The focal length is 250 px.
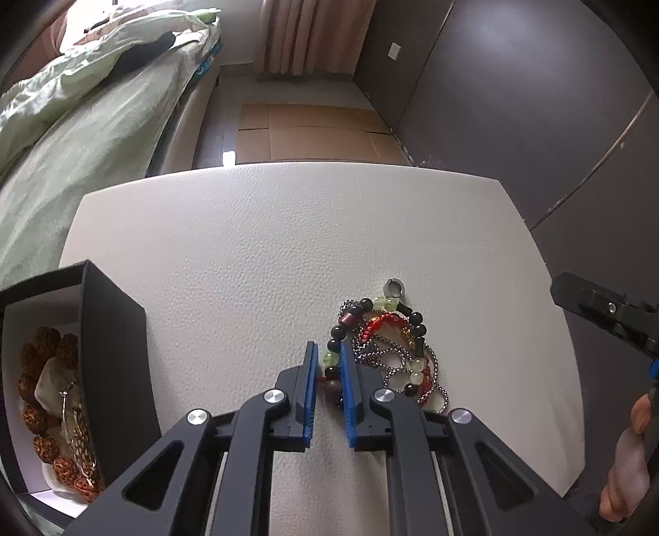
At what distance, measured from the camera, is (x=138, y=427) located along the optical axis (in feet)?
0.23

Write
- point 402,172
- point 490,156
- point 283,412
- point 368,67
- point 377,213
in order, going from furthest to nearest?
1. point 368,67
2. point 490,156
3. point 402,172
4. point 377,213
5. point 283,412

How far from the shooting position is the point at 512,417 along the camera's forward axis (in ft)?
0.42

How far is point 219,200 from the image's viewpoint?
0.16 m

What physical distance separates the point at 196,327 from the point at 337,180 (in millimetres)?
142

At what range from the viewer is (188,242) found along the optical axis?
139mm

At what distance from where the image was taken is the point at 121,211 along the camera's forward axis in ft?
0.45

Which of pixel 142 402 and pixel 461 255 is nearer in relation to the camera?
pixel 142 402

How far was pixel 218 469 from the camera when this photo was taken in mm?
61

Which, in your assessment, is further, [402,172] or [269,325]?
[402,172]

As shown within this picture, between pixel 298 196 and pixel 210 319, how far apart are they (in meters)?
0.10

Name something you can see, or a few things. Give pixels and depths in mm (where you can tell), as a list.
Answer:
- dark wall (536,103)
- white table (255,256): 144 mm
- silver ring (394,287)
- black box (111,363)

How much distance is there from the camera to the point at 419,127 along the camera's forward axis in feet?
2.71

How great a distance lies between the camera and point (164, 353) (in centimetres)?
11.0

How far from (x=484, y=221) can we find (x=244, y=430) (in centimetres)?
24.2

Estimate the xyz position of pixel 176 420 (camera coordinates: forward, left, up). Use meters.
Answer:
(0.097, 0.078, -0.070)

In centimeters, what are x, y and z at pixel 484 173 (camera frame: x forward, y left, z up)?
(58.9, -45.7, 32.0)

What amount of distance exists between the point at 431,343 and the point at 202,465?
0.442 ft
